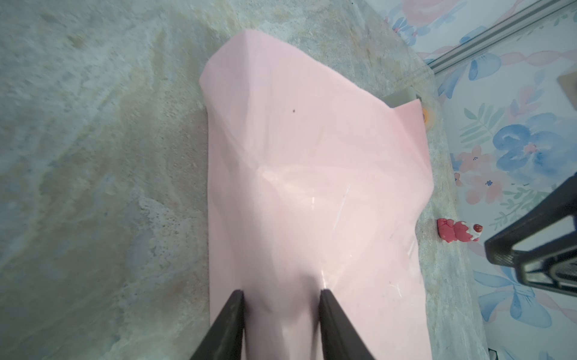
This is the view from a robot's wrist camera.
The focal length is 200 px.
the pink paper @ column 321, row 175 depth value - 0.100 m
left-right and up-down from the gripper's centerline to the pink paper - 0.020 m to the right, 0.046 m up
TCP lateral offset to the red toy - 0.331 m to the right
forward reach from fingertips to the red toy - 0.245 m
